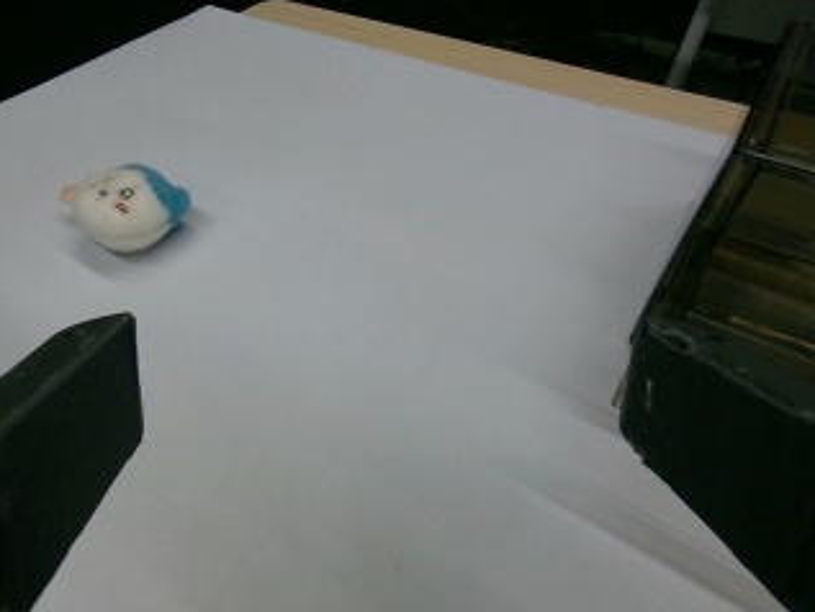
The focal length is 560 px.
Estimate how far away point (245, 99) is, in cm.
43.5
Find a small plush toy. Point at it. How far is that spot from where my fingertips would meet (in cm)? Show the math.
Where the fingertips would meet: at (374, 335), depth ≈ 11.2 cm
Small plush toy: at (129, 207), depth ≈ 29.5 cm
Forward = object depth − fingertip depth = 29.5 − 11.2 = 18.3 cm
Right of the fingertips ≈ -11.5 cm
Down from the fingertips ≈ -5.7 cm
Distance = √(forward² + right² + down²) = √(18.3² + (-11.5)² + (-5.7)²) = 22.4 cm
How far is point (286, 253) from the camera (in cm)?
31.1
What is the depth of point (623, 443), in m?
0.225
